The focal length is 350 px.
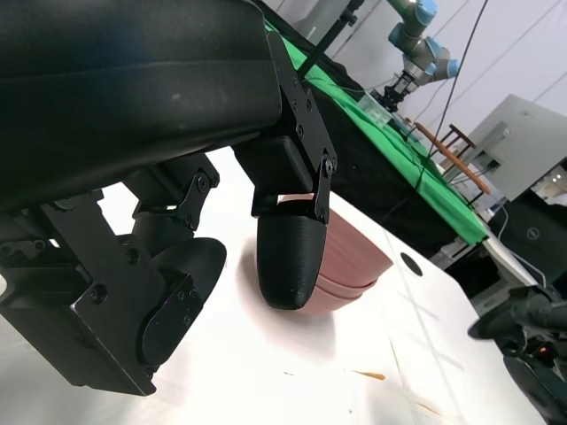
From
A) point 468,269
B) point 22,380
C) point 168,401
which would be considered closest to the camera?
point 22,380

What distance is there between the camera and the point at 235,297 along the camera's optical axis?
298 millimetres

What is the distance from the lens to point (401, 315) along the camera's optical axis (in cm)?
48.9

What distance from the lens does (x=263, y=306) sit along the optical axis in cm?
31.5

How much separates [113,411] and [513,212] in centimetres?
172.9

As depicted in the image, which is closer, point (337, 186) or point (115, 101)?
point (115, 101)

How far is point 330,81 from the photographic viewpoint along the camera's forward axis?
3.430 feet

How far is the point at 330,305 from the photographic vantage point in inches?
12.13

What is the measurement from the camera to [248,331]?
0.920 feet

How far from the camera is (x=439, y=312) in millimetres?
592

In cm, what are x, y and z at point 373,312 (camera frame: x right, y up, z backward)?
(10.7, -12.6, -44.2)

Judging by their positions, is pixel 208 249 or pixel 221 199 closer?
pixel 208 249

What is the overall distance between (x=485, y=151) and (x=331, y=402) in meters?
1.67

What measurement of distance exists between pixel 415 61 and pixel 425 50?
0.05m

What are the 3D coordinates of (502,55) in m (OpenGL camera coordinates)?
(1.249, 0.917, -2.024)

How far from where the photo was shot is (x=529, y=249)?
4.676 ft

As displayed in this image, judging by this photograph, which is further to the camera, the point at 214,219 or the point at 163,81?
the point at 214,219

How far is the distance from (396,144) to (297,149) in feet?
3.35

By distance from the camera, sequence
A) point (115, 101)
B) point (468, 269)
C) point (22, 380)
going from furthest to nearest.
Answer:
point (468, 269) > point (22, 380) > point (115, 101)

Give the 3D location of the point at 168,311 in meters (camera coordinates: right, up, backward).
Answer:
(-0.035, -0.029, -0.101)

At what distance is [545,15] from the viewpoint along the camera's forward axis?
1917mm

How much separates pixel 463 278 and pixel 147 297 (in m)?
1.75

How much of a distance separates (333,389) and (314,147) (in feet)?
0.80
